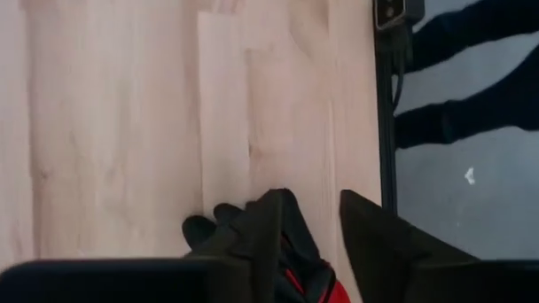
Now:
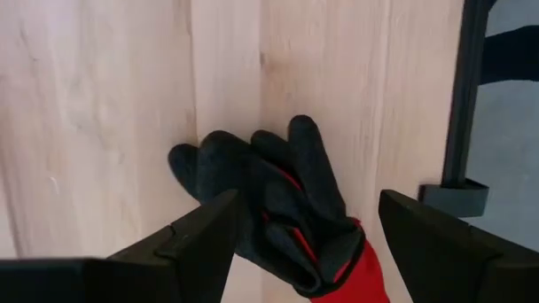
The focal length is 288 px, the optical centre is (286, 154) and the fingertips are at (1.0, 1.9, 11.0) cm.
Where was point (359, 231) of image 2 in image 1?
[330, 269]
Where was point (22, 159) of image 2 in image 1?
[56, 239]
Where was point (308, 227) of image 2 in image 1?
[295, 269]
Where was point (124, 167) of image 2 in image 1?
[144, 239]
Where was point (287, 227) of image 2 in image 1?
[282, 269]
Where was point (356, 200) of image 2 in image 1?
[325, 246]
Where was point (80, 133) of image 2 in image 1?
[108, 214]
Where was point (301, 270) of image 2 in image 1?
[294, 302]
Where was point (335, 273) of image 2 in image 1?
[318, 301]
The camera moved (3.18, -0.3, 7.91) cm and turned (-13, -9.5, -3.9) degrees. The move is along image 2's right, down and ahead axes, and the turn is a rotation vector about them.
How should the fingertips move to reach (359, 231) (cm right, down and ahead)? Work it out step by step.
Same point in image 1: (330, 269)
Lens distortion: small
Without the rotation = (330, 269) rotated by (13, 9.5, 3.9) degrees = (371, 205)
Parallax in y = 205 - 231 = -26 px
Pixels from centre = 205 - 154 = 51 px
Depth = (focal length * move down - pixels from centre * move ahead) / parallax = (288 * (-0.3) - 51 * 7.91) / (-26) = (-86.4 - 403.41) / (-26) = -489.81 / (-26) = 18.8 cm
Right of the camera = (x - centre x) * depth / focal length = (359 - 286) * 18.8 / 288 = 4.8 cm
Down from the camera = (y - centre y) * depth / focal length = (231 - 154) * 18.8 / 288 = 5.0 cm
Offset = (right, down, depth) - fingertips = (4.8, 5.0, 18.8) - (1.0, 1.9, 11.0) = (3.8, 3.1, 7.8) cm
Would the fingertips close on that exact spot? no
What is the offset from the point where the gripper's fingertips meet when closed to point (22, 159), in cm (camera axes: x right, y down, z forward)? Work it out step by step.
Same point in image 1: (56, 239)
Lens distortion: small
Without the rotation = (56, 239) rotated by (13, 9.5, 3.9) degrees = (129, 154)
Parallax in x = 129 - 22 = 107 px
Pixels from centre = 129 - 286 = -157 px
Depth = (focal length * move right - pixels from centre * move ahead) / parallax = (288 * 3.18 - (-157) * 7.91) / 107 = (915.84 - (-1241.87)) / 107 = 2157.71 / 107 = 20.2 cm
Right of the camera ≈ -18.7 cm
Down from the camera ≈ 0.3 cm
Offset = (right, down, depth) - fingertips = (-18.7, 0.3, 20.2) - (1.0, 1.9, 11.0) = (-19.7, -1.6, 9.2) cm
Would the fingertips close on that exact spot? no
